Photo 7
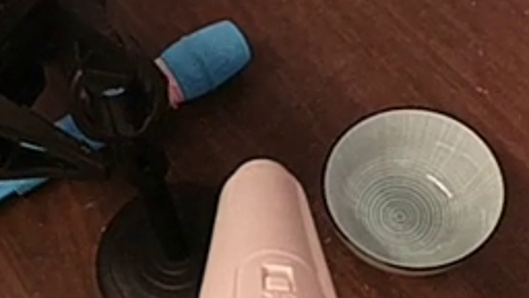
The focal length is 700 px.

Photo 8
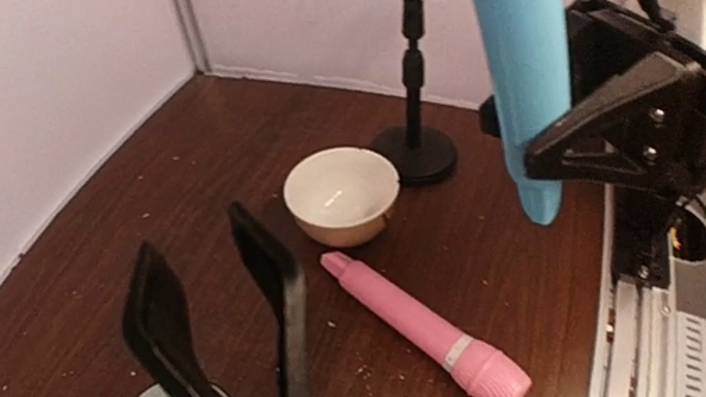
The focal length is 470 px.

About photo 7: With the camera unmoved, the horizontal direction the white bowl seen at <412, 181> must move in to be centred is left.
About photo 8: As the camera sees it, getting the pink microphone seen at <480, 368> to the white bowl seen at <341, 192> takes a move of 11 centimeters to the left, 16 centimeters up and 15 centimeters forward.
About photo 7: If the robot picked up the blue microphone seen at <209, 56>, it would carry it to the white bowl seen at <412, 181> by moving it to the right in the frame.
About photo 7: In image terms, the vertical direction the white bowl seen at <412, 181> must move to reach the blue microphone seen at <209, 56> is up.
